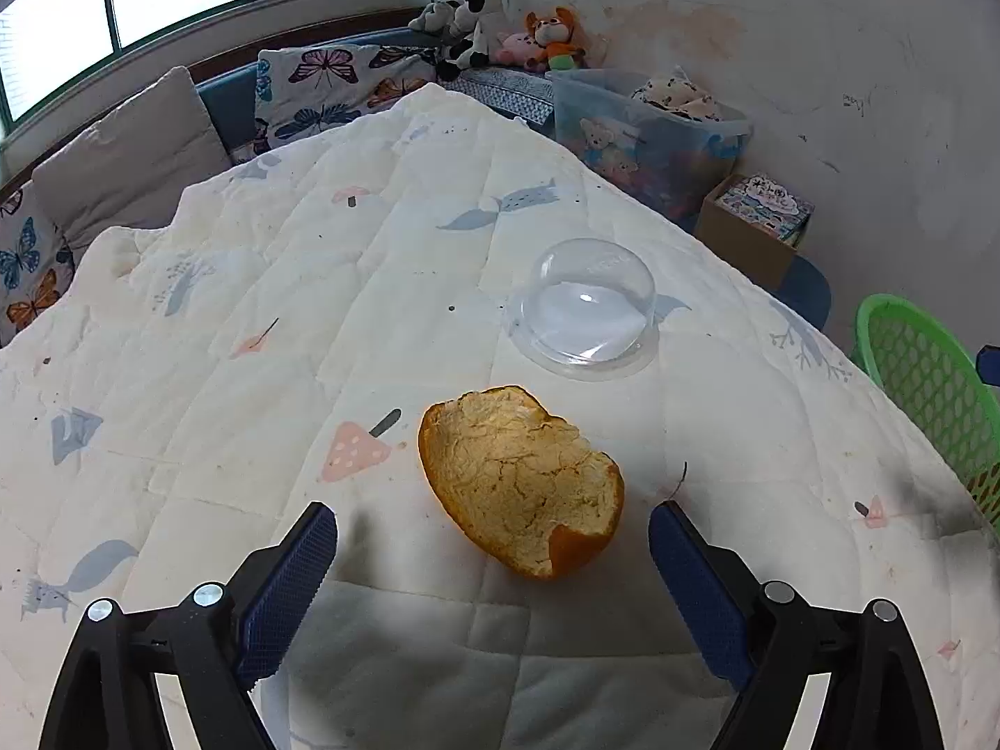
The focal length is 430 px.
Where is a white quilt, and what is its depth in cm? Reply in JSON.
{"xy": [281, 307], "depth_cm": 20.0}
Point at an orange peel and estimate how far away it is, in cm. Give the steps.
Location: (522, 481)
Endpoints: (465, 535), (567, 421)
Size in pixels = sqrt((567 - 465)^2 + (535 - 421)^2) = 153 px
Real size: about 4.9 cm
Depth = focal length * real size / size in pixels = 430 * 4.9 / 153 = 13.8 cm
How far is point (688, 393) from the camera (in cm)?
16.6
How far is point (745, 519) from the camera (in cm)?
13.2
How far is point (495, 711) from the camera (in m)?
0.098
